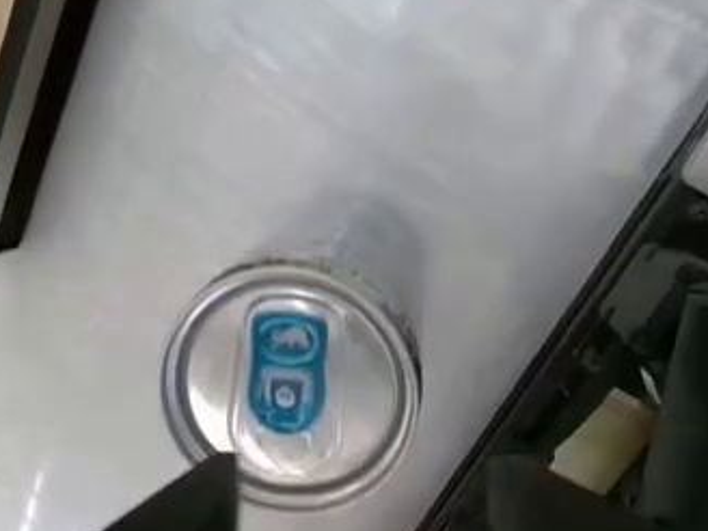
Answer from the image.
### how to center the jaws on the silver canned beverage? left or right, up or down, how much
Left by 13 millimeters, up by 10 millimeters.

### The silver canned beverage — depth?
133 millimeters.

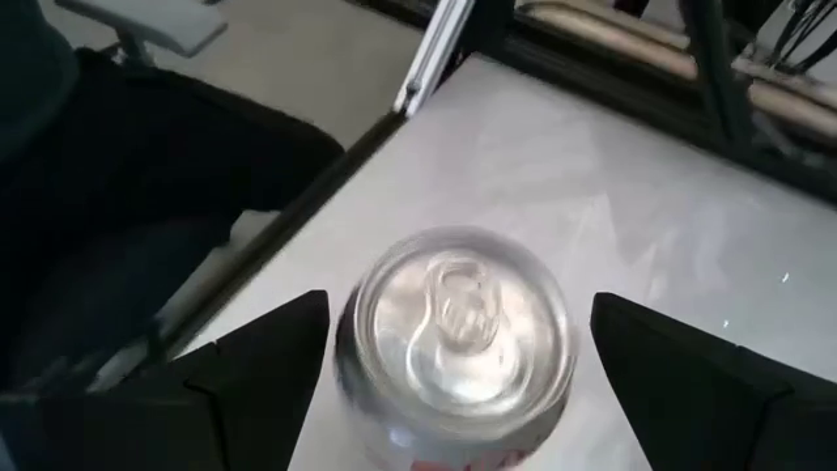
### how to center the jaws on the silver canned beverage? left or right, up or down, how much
Left by 4 millimeters, down by 2 millimeters.

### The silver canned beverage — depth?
97 millimeters.

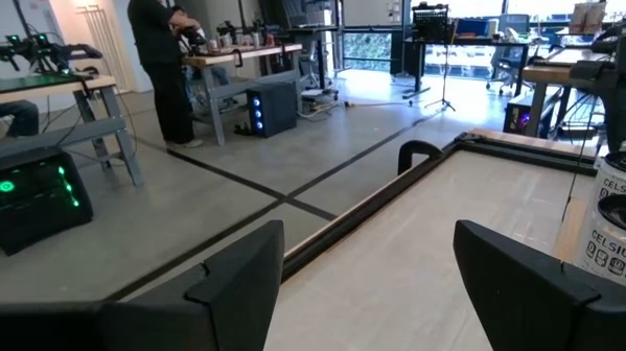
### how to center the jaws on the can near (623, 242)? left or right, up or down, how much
Right by 161 millimeters, down by 51 millimeters.

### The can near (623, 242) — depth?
202 millimeters.

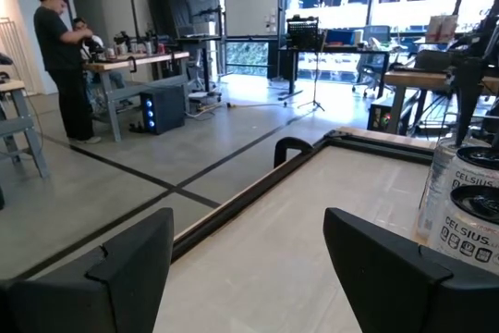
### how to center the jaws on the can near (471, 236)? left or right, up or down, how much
Right by 162 millimeters, down by 57 millimeters.

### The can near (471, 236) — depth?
204 millimeters.

